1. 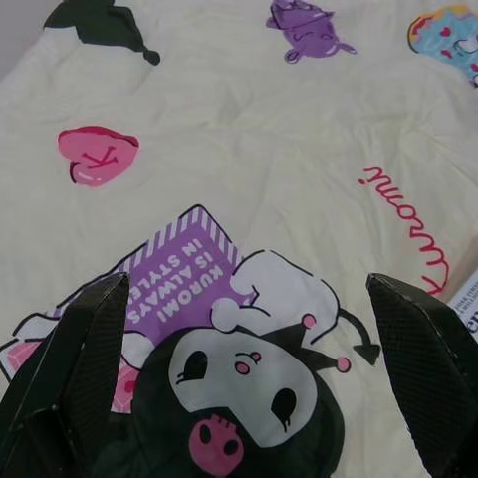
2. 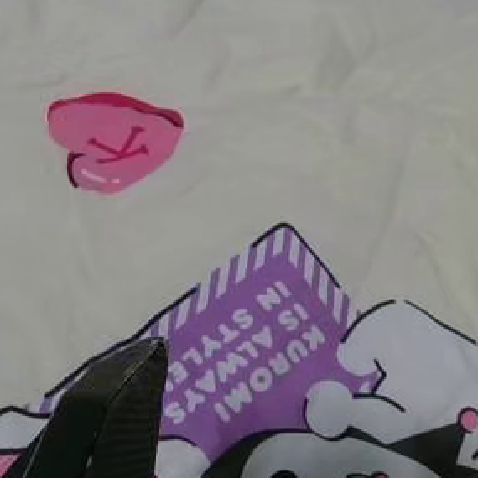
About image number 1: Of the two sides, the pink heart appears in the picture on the left.
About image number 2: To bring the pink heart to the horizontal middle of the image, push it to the right.
